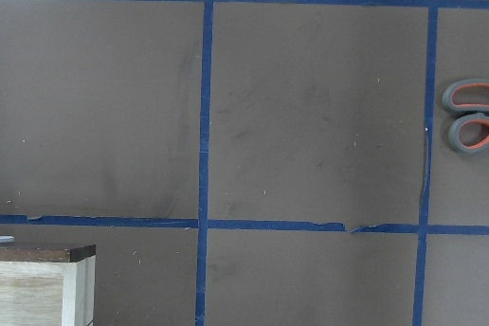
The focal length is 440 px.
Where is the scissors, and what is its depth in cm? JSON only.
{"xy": [479, 111], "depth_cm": 46.0}
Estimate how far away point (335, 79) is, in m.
0.463
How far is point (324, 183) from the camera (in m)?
0.470
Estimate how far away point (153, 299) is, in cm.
47.8
